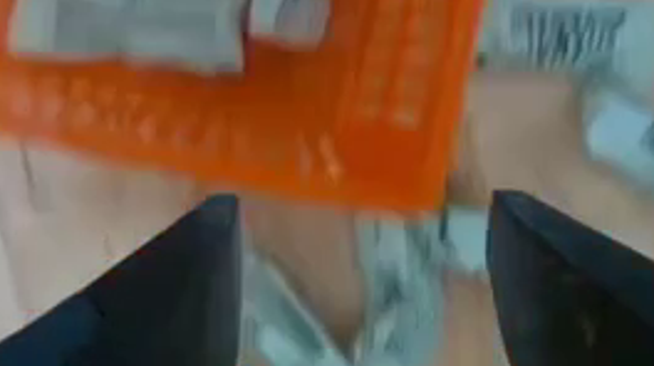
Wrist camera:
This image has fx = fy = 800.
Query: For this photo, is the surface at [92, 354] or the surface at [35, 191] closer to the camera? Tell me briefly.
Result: The surface at [92, 354], I think.
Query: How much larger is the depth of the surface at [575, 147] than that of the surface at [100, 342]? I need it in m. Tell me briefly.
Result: Just about 0.163m.
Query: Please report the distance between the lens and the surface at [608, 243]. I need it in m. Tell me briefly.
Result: 0.091m from the camera.
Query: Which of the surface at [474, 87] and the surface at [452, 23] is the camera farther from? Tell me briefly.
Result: My answer is the surface at [474, 87].
